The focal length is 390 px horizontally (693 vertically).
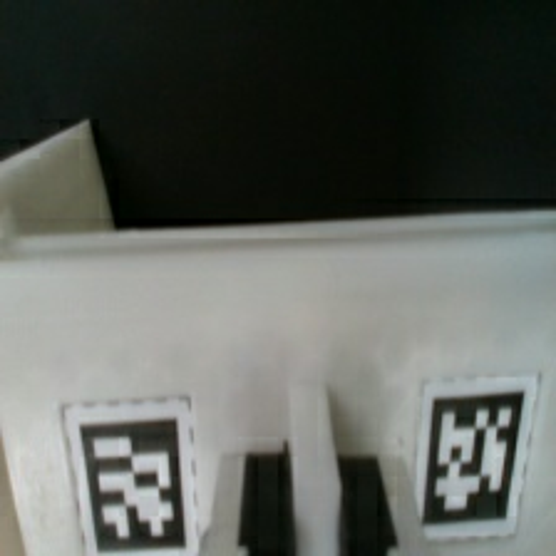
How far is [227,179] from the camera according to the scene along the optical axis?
0.434ft

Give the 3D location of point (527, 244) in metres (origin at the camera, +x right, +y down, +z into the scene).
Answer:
(0.063, -0.004, 0.101)

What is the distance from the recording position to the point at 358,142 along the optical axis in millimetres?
132

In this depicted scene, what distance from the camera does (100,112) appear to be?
126 mm

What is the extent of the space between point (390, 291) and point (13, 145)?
0.121 metres

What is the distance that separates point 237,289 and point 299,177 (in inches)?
1.68

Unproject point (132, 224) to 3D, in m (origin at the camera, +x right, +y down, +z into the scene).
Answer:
(-0.051, -0.009, 0.134)

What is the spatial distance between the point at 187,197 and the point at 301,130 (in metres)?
0.041

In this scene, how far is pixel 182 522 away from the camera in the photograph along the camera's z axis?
0.374 feet

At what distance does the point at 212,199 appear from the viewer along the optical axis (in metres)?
0.133

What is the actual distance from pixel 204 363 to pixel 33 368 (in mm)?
44

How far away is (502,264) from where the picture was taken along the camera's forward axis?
0.333ft

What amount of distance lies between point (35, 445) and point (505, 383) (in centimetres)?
12.9

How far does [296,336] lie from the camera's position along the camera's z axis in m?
0.103

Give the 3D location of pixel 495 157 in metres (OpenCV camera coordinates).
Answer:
(0.073, -0.022, 0.135)

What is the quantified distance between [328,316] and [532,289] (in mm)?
54

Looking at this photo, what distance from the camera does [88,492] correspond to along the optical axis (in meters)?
0.111

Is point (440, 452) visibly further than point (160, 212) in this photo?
No

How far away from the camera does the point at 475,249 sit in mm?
100

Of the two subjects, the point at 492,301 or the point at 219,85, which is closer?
the point at 492,301

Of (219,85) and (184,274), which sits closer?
(184,274)
